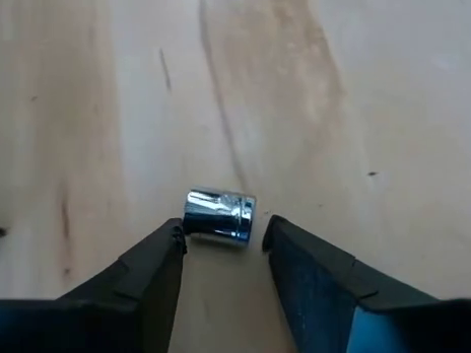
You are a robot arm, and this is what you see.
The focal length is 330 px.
What depth would a depth sensor at the camera report for the small silver socket at x=219, y=214 (inches)? Return JSON.
Answer: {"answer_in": 3.9}
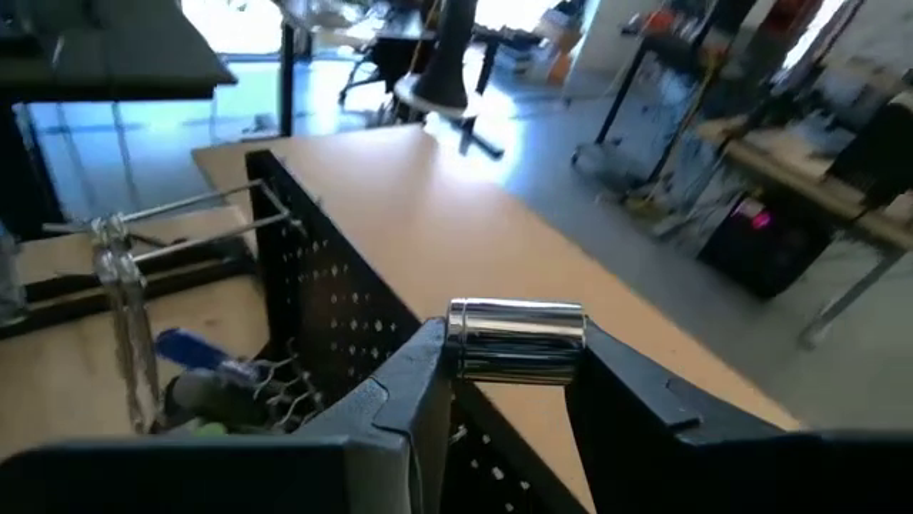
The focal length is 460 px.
What depth would a depth sensor at the camera report for the peg board at x=335, y=321 (inches)? Return JSON.
Answer: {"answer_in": 12.0}
